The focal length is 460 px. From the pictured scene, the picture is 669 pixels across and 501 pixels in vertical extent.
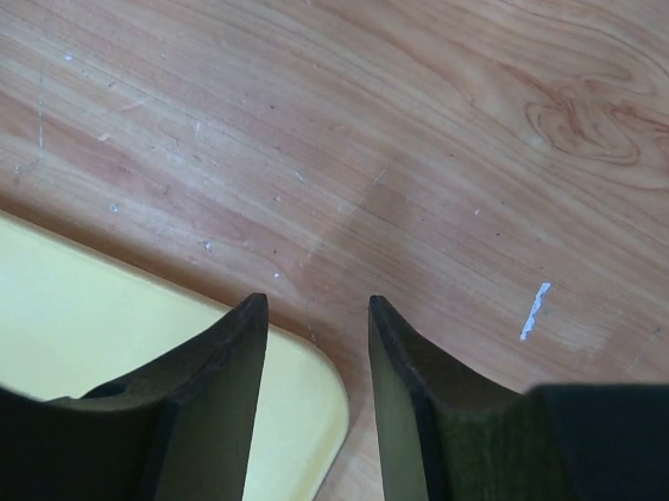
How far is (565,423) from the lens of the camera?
0.105 ft

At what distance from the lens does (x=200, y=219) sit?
0.593 ft

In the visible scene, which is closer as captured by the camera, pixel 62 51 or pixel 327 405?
pixel 62 51

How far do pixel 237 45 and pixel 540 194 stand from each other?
0.124 meters

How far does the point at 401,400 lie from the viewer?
0.260 ft

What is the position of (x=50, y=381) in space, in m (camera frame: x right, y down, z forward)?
(-0.124, 0.057, 0.201)

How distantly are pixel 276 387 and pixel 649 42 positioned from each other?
19.0 cm

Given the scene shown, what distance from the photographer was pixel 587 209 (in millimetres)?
173

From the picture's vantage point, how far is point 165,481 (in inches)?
2.42

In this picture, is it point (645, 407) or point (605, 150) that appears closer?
point (645, 407)

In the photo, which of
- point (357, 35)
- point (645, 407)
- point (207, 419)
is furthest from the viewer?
point (357, 35)

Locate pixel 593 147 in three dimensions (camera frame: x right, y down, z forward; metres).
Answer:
(0.095, -0.038, 0.167)

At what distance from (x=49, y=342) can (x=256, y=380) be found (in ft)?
0.398

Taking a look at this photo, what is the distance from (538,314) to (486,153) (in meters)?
0.068

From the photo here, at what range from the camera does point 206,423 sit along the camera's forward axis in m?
0.079

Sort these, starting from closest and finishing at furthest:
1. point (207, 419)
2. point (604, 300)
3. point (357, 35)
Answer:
1. point (207, 419)
2. point (357, 35)
3. point (604, 300)

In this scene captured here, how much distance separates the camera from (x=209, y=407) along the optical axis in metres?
0.082

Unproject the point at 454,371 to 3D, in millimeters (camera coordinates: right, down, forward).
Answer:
(22, 22, 86)

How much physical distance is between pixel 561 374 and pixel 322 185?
0.413 feet

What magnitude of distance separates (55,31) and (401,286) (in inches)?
6.26

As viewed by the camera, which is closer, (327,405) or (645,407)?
(645,407)

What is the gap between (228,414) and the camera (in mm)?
95

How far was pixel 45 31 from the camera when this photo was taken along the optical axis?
165mm
